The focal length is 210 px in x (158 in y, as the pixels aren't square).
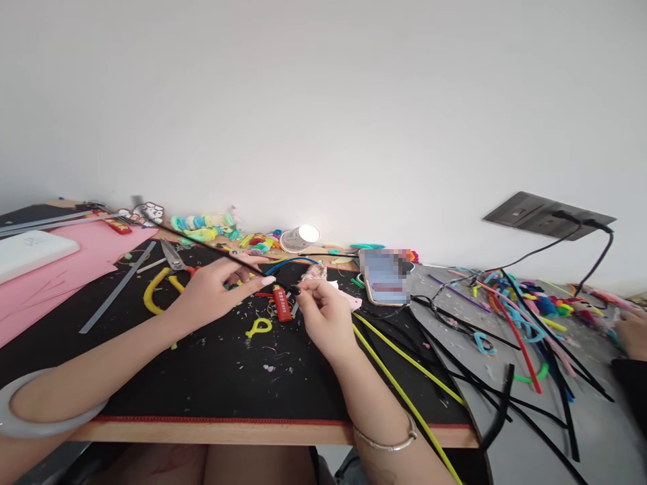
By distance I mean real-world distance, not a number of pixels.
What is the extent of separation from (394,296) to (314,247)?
0.736ft

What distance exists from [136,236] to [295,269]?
30.0cm

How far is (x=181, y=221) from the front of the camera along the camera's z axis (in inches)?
15.45

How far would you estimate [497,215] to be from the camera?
18.69 inches

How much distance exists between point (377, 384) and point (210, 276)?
0.789ft

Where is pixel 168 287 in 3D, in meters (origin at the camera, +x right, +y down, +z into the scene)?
(-0.231, 0.090, 0.297)

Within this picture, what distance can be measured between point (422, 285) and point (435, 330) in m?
0.137

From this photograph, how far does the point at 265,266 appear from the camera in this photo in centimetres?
40.4

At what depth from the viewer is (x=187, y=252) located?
36.4cm

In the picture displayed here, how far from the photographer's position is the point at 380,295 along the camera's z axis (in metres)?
0.397

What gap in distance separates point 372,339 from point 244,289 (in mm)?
233

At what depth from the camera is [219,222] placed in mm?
409

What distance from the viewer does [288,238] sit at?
42.4 centimetres

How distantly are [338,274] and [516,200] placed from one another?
393 millimetres

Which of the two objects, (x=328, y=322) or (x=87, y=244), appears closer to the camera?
(x=328, y=322)

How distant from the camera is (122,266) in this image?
0.300 m

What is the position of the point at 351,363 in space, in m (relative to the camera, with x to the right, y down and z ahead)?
(0.030, 0.176, 0.234)

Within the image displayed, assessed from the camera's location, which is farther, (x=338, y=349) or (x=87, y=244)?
(x=87, y=244)

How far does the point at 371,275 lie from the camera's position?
43.7cm

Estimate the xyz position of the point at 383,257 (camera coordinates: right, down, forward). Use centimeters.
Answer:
(13.0, 4.4, 48.3)
